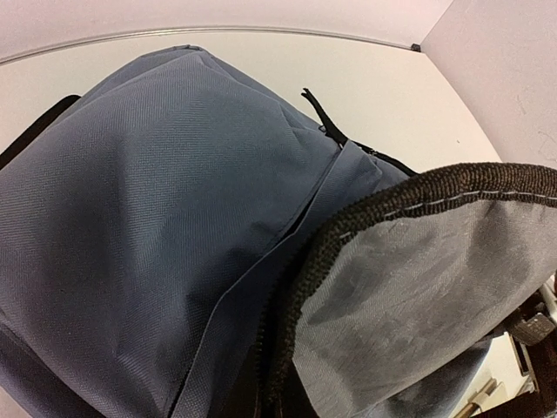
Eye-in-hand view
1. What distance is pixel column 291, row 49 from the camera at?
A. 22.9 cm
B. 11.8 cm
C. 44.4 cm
C
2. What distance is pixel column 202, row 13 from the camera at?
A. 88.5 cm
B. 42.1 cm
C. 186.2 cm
B
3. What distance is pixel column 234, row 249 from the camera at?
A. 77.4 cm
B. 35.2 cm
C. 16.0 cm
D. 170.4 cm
C
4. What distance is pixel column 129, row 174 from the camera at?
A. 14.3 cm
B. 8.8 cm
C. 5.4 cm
A
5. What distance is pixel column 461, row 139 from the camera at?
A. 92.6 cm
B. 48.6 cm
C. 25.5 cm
B
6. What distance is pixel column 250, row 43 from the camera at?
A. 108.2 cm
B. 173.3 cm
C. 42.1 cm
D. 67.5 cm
C
